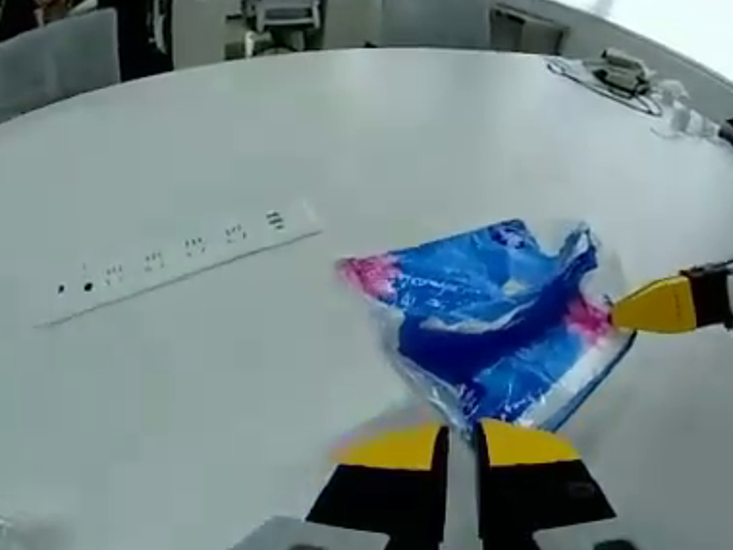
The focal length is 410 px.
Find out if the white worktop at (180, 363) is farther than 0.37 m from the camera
nope
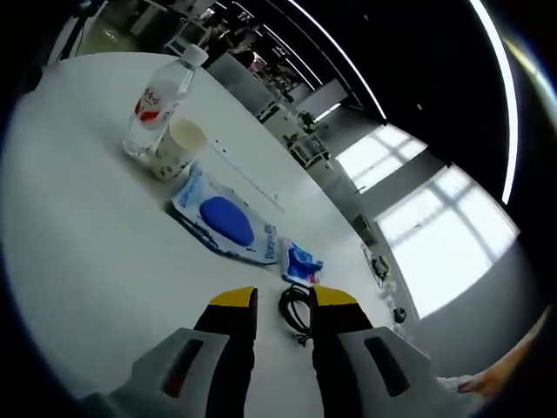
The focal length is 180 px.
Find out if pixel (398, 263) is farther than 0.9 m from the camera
yep
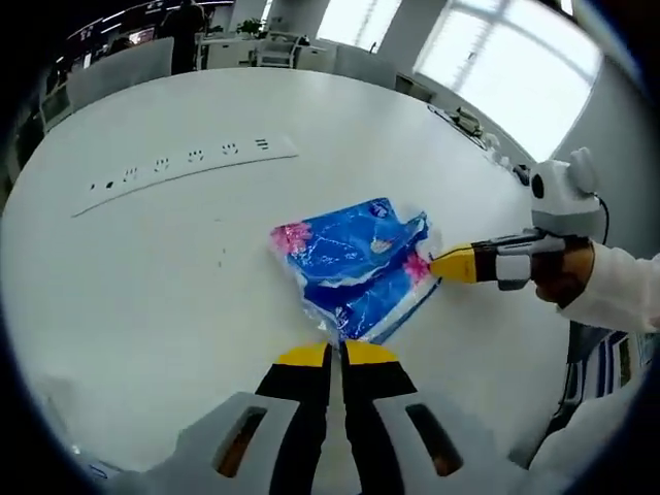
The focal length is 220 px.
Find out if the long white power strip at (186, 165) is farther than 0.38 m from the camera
nope
